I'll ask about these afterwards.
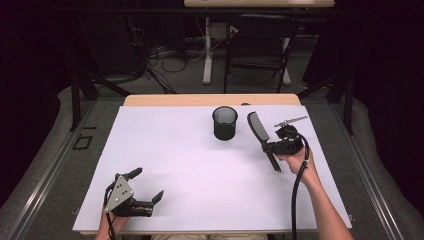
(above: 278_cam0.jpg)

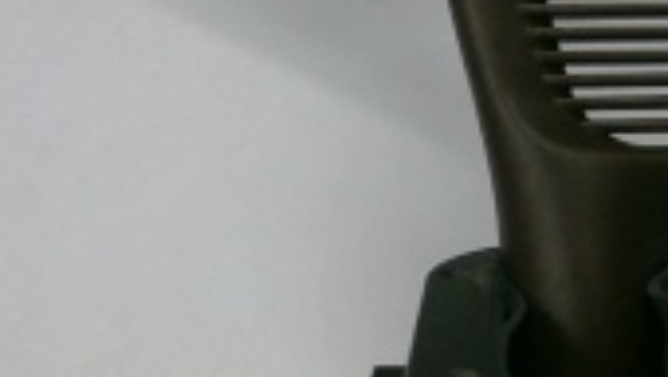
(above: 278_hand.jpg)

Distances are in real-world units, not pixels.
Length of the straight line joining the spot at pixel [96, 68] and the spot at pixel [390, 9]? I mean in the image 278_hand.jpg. roughly 84 mm
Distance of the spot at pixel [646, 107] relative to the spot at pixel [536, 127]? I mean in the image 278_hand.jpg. roughly 11 mm
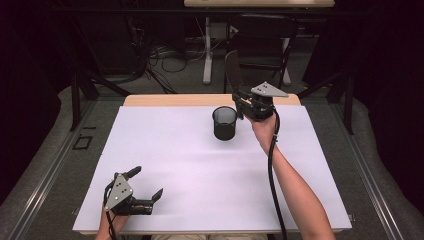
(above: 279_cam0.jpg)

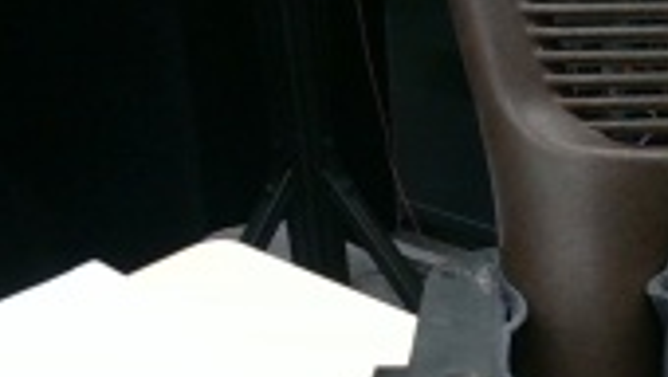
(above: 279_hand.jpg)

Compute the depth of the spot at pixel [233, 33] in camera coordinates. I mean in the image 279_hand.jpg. roughly 1570 mm
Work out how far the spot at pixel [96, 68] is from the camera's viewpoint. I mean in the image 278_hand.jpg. roughly 253 mm
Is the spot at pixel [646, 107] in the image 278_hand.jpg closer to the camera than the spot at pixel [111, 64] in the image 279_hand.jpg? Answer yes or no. yes
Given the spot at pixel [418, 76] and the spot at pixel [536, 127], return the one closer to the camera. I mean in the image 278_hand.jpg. the spot at pixel [536, 127]
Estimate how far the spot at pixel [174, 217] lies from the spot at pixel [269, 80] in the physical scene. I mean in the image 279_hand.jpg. roughly 286 mm
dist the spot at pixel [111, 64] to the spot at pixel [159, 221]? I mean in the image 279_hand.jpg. roughly 272 mm
